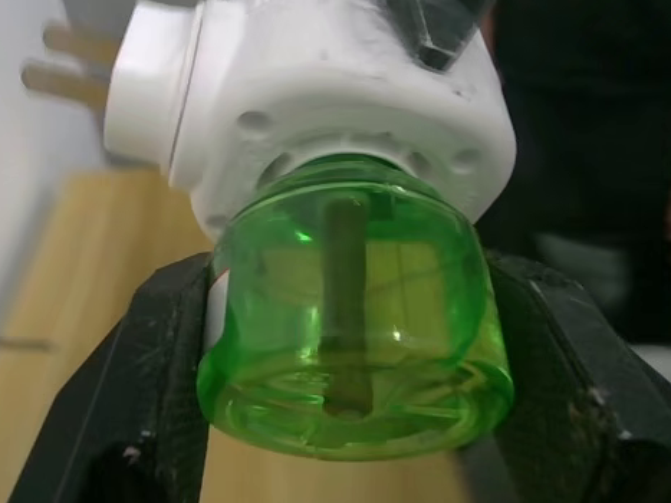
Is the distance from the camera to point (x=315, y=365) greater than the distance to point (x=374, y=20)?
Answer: no
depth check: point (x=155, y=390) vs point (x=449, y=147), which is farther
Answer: point (x=449, y=147)
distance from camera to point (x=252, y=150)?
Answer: roughly 0.090 m
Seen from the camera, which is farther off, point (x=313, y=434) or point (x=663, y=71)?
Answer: point (x=663, y=71)
